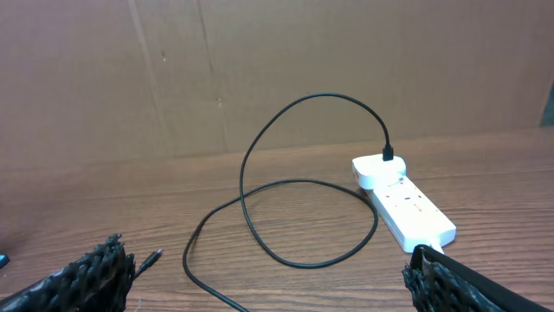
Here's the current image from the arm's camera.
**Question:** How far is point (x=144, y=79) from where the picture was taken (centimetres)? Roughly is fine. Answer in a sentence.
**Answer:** The z-distance from the camera to point (x=144, y=79) is 61 cm.

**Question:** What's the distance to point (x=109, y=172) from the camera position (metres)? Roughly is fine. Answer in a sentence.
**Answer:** The camera sees point (x=109, y=172) at a depth of 0.64 m.

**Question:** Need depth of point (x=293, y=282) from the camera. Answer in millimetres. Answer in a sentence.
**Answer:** Relative to the camera, point (x=293, y=282) sits at a depth of 306 mm.

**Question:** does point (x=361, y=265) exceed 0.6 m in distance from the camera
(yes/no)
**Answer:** No

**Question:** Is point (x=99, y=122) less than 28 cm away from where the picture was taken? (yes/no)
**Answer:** No

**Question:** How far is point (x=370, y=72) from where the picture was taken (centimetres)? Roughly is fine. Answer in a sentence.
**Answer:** The camera sees point (x=370, y=72) at a depth of 56 cm.

